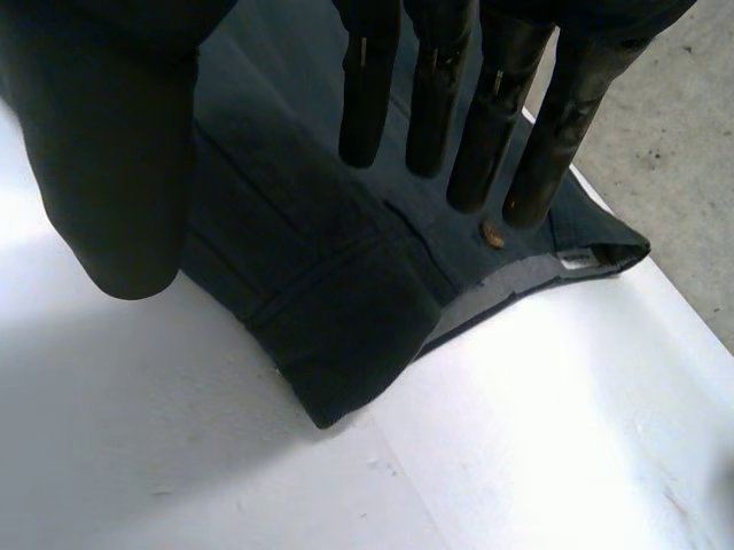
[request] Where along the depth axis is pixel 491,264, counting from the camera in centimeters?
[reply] 26 centimetres
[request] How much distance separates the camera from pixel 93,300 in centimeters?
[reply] 12 centimetres
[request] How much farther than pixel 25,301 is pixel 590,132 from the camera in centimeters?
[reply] 47 centimetres
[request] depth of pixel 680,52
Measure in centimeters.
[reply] 51 centimetres
